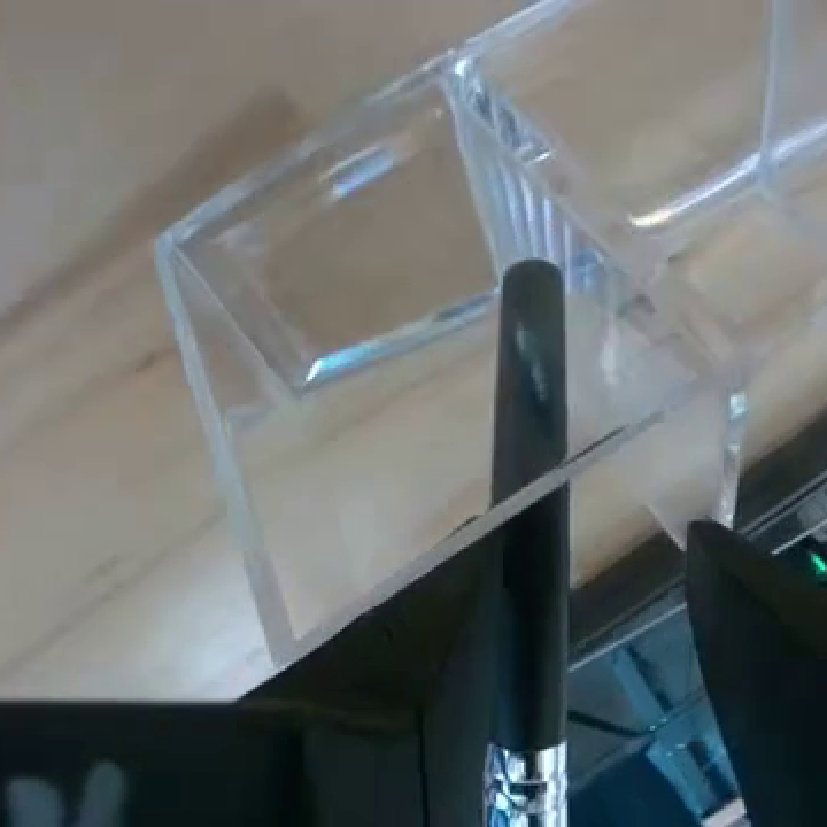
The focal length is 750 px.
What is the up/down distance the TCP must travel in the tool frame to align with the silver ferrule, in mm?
22 millimeters down.
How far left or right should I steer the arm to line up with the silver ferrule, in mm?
10 millimeters left.
